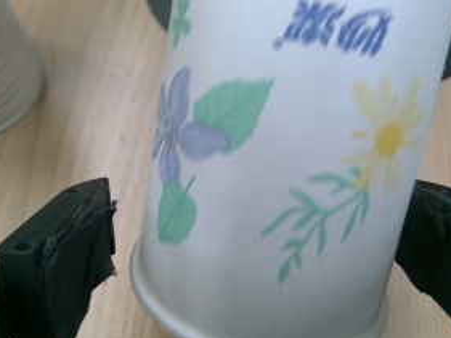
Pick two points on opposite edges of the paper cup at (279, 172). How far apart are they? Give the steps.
True size: about 5.2 cm
Endpoints: (154, 152), (409, 193)
Size in the image = sqrt((409 - 154)^2 + (193 - 152)^2) = 258 px
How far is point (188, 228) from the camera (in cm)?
7.1
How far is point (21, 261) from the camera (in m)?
0.06
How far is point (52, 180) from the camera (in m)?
0.17
